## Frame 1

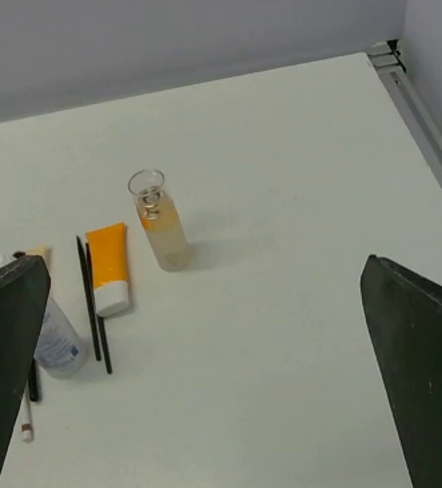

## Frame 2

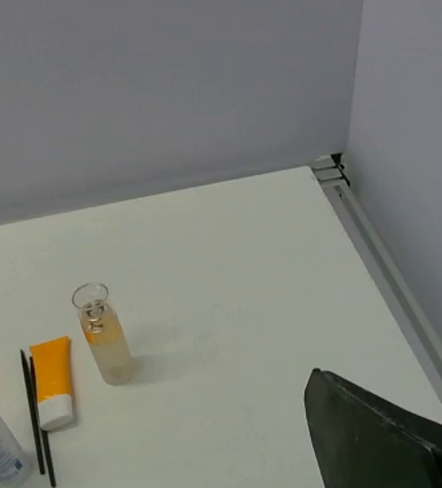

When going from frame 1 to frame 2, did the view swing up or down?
up
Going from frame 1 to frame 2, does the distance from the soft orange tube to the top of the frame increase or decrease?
increase
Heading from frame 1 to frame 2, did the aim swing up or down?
up
